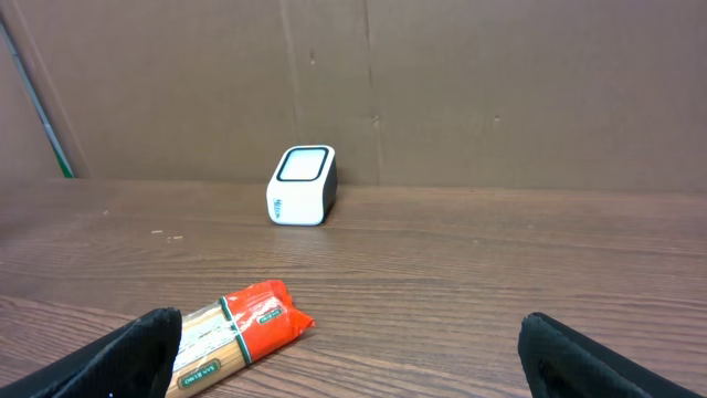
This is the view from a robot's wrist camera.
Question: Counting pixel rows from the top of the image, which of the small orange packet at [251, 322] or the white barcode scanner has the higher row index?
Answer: the small orange packet

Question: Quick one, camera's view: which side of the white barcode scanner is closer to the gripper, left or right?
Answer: right

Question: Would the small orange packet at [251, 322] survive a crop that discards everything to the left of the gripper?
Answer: no

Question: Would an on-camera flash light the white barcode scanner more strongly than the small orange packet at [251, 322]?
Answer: no

